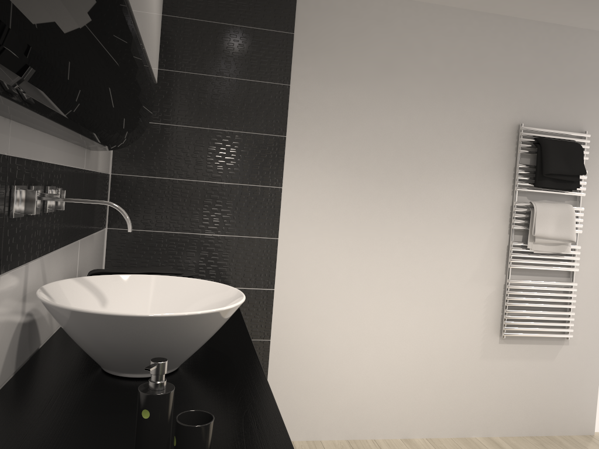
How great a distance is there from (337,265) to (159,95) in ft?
4.35

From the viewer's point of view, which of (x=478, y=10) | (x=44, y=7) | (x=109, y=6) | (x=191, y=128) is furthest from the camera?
(x=478, y=10)

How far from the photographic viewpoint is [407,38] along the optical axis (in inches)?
116

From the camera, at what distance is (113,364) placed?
52.5 inches

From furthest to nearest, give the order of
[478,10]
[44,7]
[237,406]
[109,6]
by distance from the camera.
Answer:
[478,10] → [237,406] → [109,6] → [44,7]

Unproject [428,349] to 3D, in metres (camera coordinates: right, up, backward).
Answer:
(0.76, -0.83, -3.04)

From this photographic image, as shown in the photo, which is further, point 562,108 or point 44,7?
point 562,108

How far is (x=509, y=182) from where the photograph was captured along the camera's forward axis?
10.2 feet

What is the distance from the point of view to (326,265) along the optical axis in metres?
2.90

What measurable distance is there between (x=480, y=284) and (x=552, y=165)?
0.81 m

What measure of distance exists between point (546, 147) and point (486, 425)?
1699 mm

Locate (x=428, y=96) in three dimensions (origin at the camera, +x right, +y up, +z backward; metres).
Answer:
(0.74, 0.64, -2.99)

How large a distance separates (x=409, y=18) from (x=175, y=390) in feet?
7.98

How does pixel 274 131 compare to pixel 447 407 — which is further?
pixel 447 407

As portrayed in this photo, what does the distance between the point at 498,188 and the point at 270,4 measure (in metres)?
1.69

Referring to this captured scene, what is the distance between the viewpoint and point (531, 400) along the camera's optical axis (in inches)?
126

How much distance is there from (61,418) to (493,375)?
8.83 feet

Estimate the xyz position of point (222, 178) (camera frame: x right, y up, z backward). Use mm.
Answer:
(-410, 157, -2764)

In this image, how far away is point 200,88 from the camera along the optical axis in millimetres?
2725

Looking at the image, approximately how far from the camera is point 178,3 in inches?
106

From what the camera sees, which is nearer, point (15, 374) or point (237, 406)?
point (237, 406)

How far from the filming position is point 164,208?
8.88 ft

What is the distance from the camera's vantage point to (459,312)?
3.07 metres
